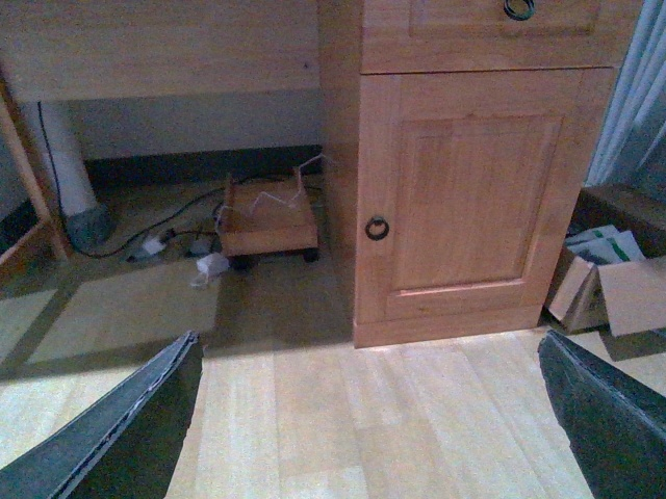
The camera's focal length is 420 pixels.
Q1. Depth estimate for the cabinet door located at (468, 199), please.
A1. 72.4 cm

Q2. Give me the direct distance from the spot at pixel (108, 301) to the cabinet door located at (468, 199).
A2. 88.8 cm

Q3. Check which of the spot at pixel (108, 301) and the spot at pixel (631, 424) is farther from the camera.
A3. the spot at pixel (108, 301)

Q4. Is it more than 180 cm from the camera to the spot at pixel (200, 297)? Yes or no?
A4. no

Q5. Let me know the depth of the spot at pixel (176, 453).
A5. 8.8 cm

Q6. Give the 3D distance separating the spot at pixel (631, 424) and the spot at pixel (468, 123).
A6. 65.1 cm

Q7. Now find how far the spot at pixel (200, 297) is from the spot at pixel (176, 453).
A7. 100.1 cm

